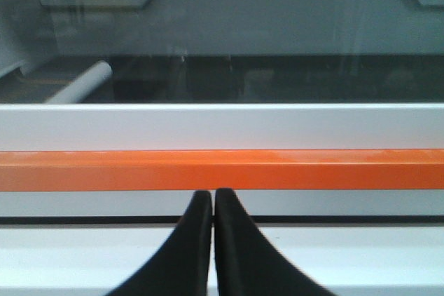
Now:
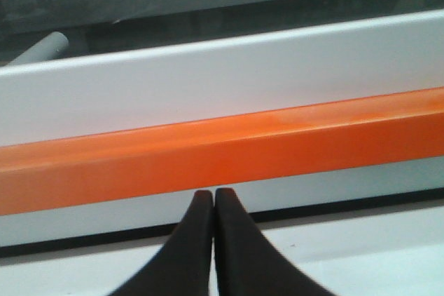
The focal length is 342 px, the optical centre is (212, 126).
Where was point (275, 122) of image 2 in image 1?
[278, 155]
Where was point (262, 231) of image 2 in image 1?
[261, 227]
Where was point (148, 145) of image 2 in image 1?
[199, 159]
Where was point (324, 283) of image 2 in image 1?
[297, 262]
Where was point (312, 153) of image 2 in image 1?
[298, 177]
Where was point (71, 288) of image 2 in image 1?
[132, 246]
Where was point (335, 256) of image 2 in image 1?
[306, 247]
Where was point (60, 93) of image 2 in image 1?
[151, 121]
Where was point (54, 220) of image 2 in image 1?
[125, 200]
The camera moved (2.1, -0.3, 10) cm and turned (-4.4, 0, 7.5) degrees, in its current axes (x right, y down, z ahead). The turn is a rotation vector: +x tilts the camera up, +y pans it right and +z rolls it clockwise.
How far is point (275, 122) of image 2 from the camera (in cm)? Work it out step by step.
Match in image 1: (278, 155)
Lens distortion: small
With the camera's turn undone = (278, 155) rotated by (4.4, 0, -7.5) degrees = (279, 120)
Disparity in x = 279 - 275 = 4 px, too small to triangulate
Depth ≈ 16.0 cm
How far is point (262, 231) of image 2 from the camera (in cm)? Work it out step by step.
Match in image 1: (261, 227)
Lens distortion: small
With the camera's turn undone = (261, 227) rotated by (4.4, 0, -7.5) degrees = (271, 192)
Disparity in y = 192 - 231 = -39 px
Pixels from centre = 192 - 126 = 66 px
Depth = (focal length * move down - pixels from centre * move ahead) / disparity = (342 * (-0.3) - 66 * 10) / (-39) = (-102.6 - 660) / (-39) = -762.6 / (-39) = 19.6 cm
